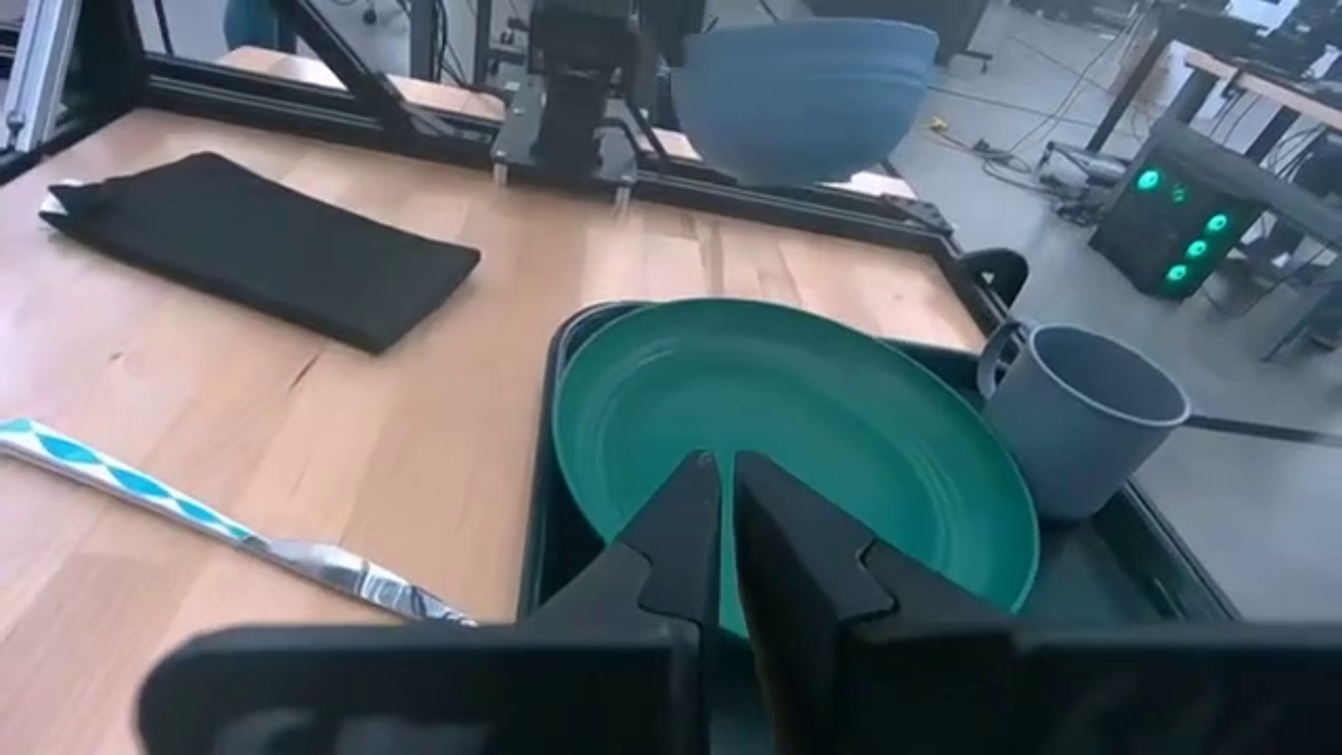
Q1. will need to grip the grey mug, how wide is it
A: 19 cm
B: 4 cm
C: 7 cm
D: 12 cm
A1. D

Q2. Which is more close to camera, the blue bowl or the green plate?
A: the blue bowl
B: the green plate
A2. A

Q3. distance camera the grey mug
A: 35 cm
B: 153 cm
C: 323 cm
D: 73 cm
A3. A

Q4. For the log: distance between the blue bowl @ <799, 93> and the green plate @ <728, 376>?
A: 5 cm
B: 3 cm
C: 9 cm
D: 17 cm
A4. D

